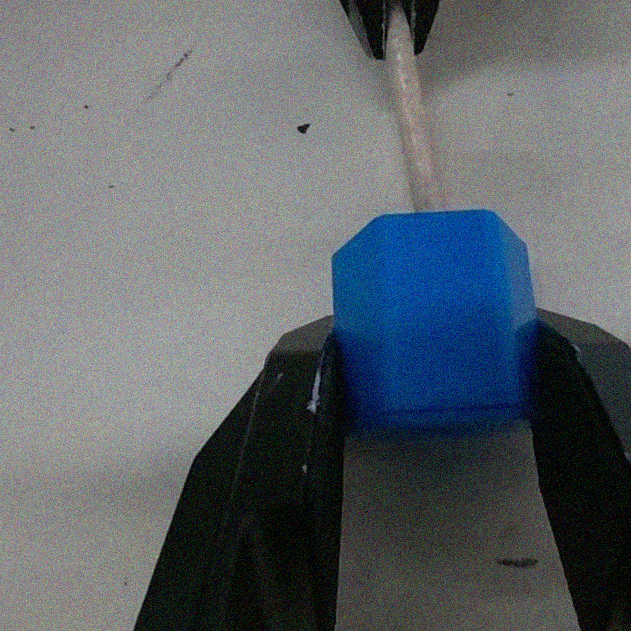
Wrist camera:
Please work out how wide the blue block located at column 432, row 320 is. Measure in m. 0.031 m
